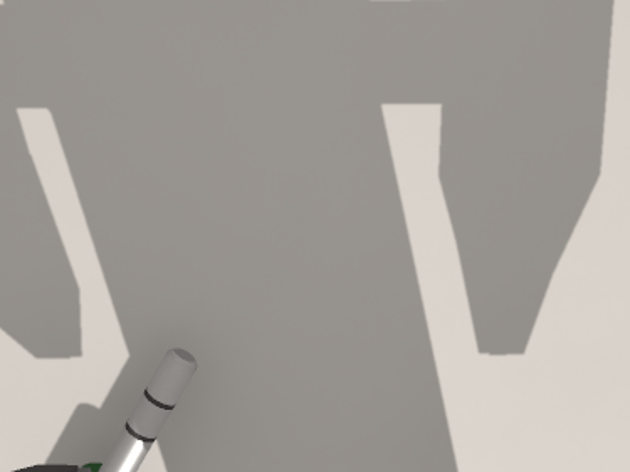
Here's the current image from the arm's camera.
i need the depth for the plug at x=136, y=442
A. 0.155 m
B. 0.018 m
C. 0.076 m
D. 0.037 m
A
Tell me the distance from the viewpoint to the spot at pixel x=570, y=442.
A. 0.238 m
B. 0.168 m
B
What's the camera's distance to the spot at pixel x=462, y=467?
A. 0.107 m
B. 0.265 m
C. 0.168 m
C
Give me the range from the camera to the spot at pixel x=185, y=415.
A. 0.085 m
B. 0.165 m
B
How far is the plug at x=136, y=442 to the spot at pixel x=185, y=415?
0.012 m.
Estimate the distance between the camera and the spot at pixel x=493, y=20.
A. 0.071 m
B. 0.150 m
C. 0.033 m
B
